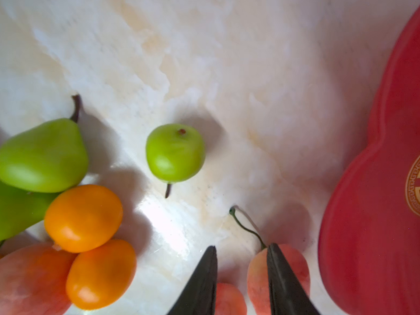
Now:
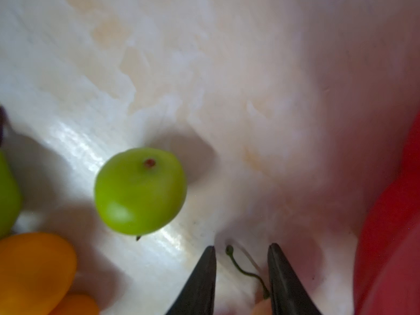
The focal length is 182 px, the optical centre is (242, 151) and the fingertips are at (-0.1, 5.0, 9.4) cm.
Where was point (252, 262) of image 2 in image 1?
[252, 224]
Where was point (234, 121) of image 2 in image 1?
[239, 108]
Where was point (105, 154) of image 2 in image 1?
[145, 131]
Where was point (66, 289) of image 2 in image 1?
[115, 229]
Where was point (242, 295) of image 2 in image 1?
[245, 251]
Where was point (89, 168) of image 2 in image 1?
[134, 140]
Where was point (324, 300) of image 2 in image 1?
[313, 261]
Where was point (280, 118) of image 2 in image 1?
[274, 106]
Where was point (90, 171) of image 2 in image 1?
[134, 143]
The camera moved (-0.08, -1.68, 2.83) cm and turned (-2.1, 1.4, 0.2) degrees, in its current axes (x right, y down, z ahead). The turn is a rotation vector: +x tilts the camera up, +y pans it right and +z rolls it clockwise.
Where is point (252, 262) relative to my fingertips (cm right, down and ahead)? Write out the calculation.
In image 1: (252, 224)
Lens distortion: small
Corrected for the turn = (252, 224) rotated by (2.1, -1.4, -0.2) degrees = (248, 216)
Shift in y = 216 - 262 = -46 px
Pixels from centre = 216 - 151 = 65 px
Depth = (focal length * move down - pixels from centre * move ahead) / shift = (182 * (-1.68) - 65 * 2.83) / (-46) = (-305.76 - 183.95) / (-46) = -489.71 / (-46) = 10.6 cm
Right of the camera ~ 0.6 cm
Down from the camera ~ 6.1 cm
Offset = (right, down, depth) - fingertips = (0.6, 6.1, 10.6) - (-0.1, 5.0, 9.4) = (0.7, 1.1, 1.2) cm
If I closed now, would that point be between the fingertips? maybe
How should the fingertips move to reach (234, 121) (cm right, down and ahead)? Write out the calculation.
In image 1: (239, 108)
Lens distortion: small, but non-square pixels can throw off triangulation
Depth by eye ~ 8.6 cm
Right of the camera = (x - centre x) * depth / focal length = (234 - 242) * 8.6 / 182 = -0.4 cm
Down from the camera = (y - centre y) * depth / focal length = (121 - 151) * 8.6 / 182 = -1.4 cm
Offset = (right, down, depth) - fingertips = (-0.4, -1.4, 8.6) - (-0.1, 5.0, 9.4) = (-0.3, -6.4, -0.8) cm
If I closed now, would that point be between the fingertips? no
